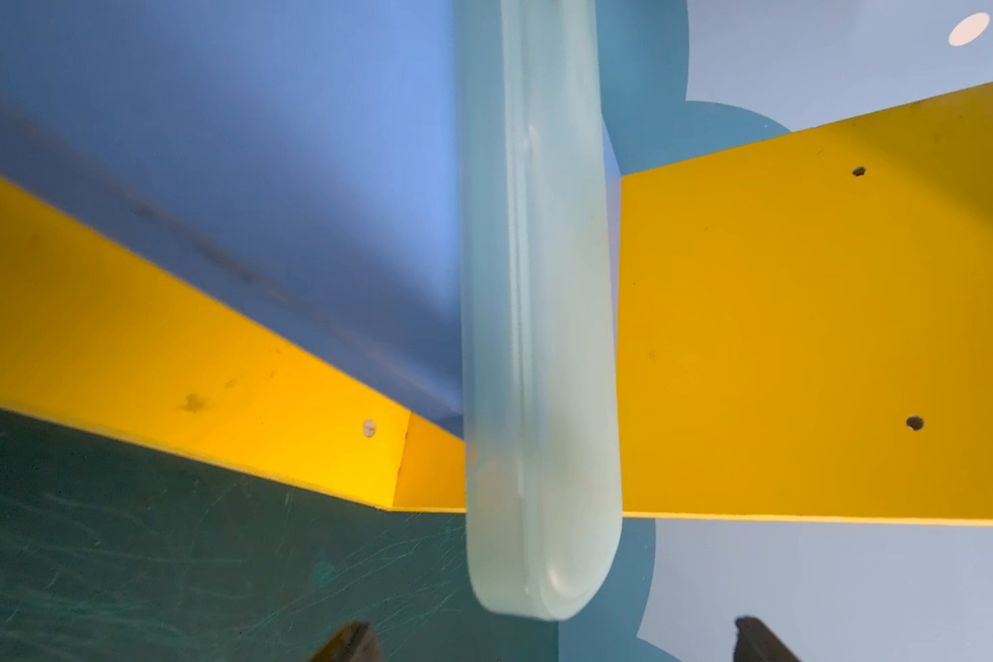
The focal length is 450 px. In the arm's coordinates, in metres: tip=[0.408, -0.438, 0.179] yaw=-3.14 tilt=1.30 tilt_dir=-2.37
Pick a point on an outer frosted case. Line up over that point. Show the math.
Outer frosted case: at (541, 415)
Going straight down, the gripper lands at: (101, 583)
Error right in the picture ~ -0.001 m
Error up in the picture ~ 0.042 m
Picture right, in the arm's axes = (cos(yaw), sin(yaw)) = (cos(-3.14), sin(-3.14)) = (-1.000, -0.002)
Picture up, in the arm's axes = (-sin(yaw), cos(yaw)) = (0.002, -1.000)
Move = error right * picture right + error up * picture up = -0.001 * (-1.000, -0.002) + 0.042 * (0.002, -1.000) = (0.001, -0.042) m
Goal = tip + move = (0.408, -0.438) + (0.001, -0.042) = (0.409, -0.480) m
Length of the move = sqrt(0.001**2 + (-0.042)**2) = 0.042 m
Already lined up (within 0.02 m)? 0.042 >= 0.02, so no
